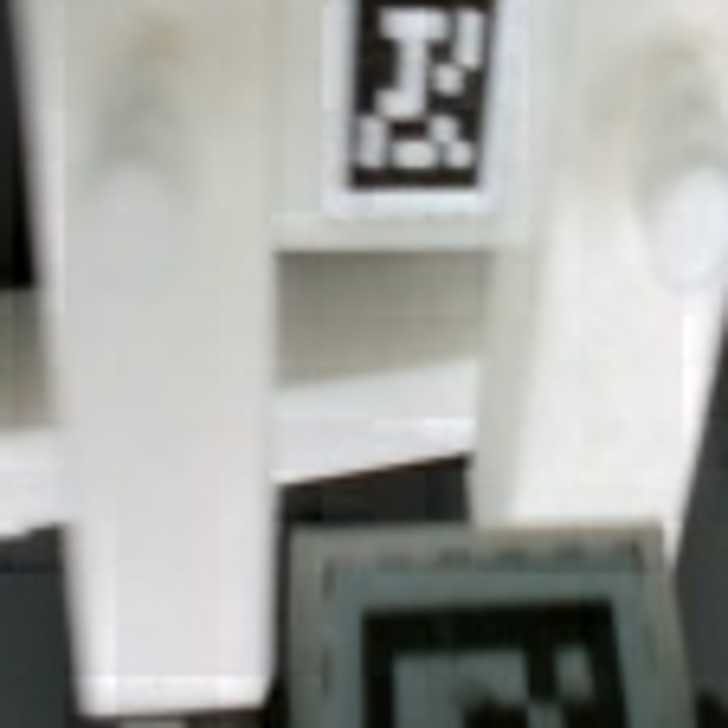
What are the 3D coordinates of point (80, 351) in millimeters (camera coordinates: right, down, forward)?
(-44, -1, 162)

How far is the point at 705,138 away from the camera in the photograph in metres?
0.14

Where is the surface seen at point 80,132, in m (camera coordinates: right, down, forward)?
(-0.040, -0.018, 0.145)

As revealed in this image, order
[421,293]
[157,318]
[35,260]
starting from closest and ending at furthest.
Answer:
[157,318] → [421,293] → [35,260]

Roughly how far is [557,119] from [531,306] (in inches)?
0.92

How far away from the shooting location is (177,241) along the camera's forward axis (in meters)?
0.14

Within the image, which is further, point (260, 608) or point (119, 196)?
point (260, 608)

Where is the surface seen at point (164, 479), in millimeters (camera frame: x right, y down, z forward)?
(-33, 11, 175)

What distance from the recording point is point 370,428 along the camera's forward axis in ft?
0.82

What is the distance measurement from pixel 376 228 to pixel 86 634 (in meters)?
0.07

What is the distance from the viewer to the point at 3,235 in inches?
11.03

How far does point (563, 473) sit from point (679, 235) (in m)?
0.04

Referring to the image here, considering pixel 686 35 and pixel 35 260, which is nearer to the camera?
pixel 686 35

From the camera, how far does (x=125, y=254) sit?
0.14m

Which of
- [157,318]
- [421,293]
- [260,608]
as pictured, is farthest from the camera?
[421,293]

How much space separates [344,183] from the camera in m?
0.15

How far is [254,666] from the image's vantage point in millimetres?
198

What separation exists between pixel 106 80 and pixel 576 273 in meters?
0.07

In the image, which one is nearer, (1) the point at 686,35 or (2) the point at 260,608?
(1) the point at 686,35

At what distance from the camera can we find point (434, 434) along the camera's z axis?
25.5 cm

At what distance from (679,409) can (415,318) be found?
0.09m

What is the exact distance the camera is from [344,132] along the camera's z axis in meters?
0.15

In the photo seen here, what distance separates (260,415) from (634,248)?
0.206 ft
